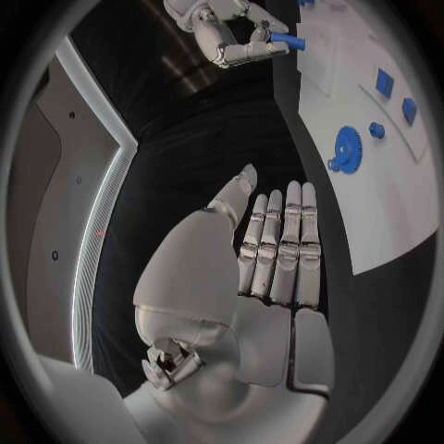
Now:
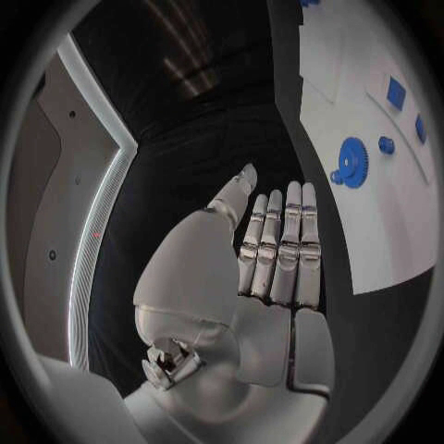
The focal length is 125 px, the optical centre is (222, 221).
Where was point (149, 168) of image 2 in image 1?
[149, 167]
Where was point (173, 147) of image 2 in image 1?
[173, 145]
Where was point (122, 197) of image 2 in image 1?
[123, 196]
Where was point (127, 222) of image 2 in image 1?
[128, 220]
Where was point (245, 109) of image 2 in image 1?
[244, 105]
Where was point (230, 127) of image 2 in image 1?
[230, 123]
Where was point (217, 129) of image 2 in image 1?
[217, 125]
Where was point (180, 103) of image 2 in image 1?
[179, 100]
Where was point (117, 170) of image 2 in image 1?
[118, 170]
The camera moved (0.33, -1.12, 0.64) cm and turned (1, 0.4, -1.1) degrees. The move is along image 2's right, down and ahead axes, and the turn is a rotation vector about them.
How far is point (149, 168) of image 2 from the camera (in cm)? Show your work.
In image 1: (149, 167)
Lens distortion: too large to triangulate
Estimated depth ≈ 122.8 cm
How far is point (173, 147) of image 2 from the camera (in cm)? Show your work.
In image 1: (173, 145)
Lens distortion: too large to triangulate
Estimated depth ≈ 121.2 cm
